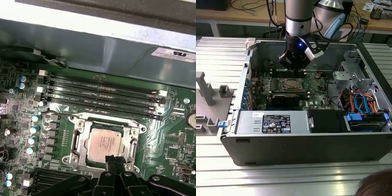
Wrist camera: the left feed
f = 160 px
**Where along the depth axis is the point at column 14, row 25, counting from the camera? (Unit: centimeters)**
11.2 centimeters

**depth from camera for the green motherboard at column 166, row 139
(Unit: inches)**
8.4 inches

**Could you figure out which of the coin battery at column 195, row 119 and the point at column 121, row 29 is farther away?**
the coin battery at column 195, row 119

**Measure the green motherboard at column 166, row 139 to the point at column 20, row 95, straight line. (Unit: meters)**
0.203 meters

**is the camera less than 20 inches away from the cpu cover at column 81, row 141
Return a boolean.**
true

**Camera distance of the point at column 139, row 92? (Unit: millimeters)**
211 millimeters

